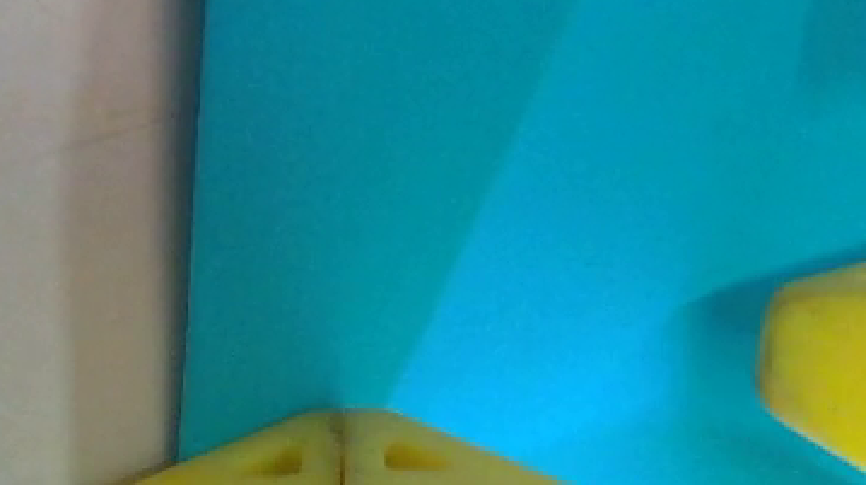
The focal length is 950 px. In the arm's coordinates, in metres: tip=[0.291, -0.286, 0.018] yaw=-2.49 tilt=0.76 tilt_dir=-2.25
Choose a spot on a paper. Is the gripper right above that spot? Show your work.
Paper: pixel (548, 6)
Going straight down, the gripper lands at: (329, 451)
Gap right in the picture ≈ 0.023 m
Gap up in the picture ≈ 0.043 m
Picture right, in the arm's axes = (cos(yaw), sin(yaw)) = (cos(-2.49), sin(-2.49)) = (-0.795, -0.606)
Picture up, in the arm's axes = (-sin(yaw), cos(yaw)) = (0.606, -0.795)
Move = gap right × picture right + gap up × picture up = 0.023 × (-0.795, -0.606) + 0.043 × (0.606, -0.795) = (0.008, -0.048) m
New position = tip + move = (0.291, -0.286) + (0.008, -0.048) = (0.299, -0.334) m
Length of the move = √(0.008² + (-0.048)²) = 0.049 m
Lined up (within 0.02 m)? 0.049 ≥ 0.02, so no
